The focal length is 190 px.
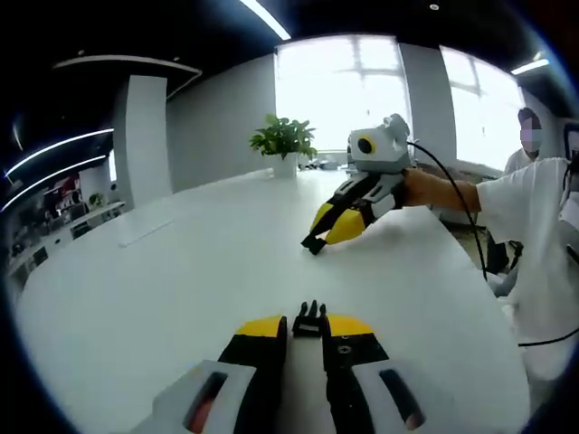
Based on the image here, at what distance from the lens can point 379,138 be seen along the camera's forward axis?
213 mm

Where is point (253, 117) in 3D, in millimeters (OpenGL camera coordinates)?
(-608, 1502, -2291)

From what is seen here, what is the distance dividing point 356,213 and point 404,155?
11.2 cm

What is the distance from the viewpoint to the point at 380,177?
25.2 cm

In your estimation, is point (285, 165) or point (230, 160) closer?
point (285, 165)

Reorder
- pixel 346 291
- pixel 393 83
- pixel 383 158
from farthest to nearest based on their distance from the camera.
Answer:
pixel 393 83, pixel 383 158, pixel 346 291

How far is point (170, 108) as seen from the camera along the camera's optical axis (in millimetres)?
2390

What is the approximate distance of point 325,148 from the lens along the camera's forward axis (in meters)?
2.290

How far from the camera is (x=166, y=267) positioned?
20.2 cm

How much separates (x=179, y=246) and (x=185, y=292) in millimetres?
129

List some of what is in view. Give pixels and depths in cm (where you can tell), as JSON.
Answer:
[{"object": "cable", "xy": [468, 213]}, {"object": "white table", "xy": [181, 271], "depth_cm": 19.4}, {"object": "potted plant", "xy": [283, 145], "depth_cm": 93.4}, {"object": "white shirt", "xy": [534, 226]}]

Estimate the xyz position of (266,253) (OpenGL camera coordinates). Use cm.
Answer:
(-3.8, -3.2, -22.7)

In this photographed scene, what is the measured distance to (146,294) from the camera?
0.491 feet

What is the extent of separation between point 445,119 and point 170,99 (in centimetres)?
432.5

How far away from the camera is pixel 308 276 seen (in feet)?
0.592

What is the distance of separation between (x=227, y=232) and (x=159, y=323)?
0.640ft

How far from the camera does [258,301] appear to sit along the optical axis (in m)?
0.151

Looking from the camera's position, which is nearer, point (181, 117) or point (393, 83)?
point (393, 83)
